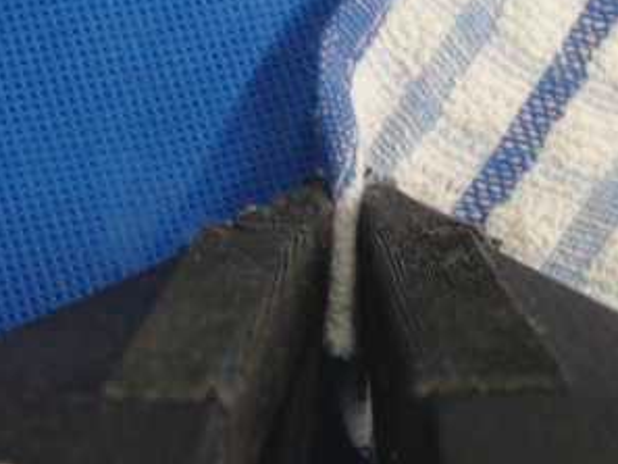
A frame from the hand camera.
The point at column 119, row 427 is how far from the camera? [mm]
Approximately 87 mm.
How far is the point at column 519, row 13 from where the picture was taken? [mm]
Approximately 177 mm.
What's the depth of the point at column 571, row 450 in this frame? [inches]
Approximately 3.3 in.
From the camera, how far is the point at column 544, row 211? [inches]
Approximately 6.7 in.
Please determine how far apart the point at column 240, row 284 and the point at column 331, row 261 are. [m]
Approximately 0.042 m.
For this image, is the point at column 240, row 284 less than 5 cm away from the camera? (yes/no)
No.
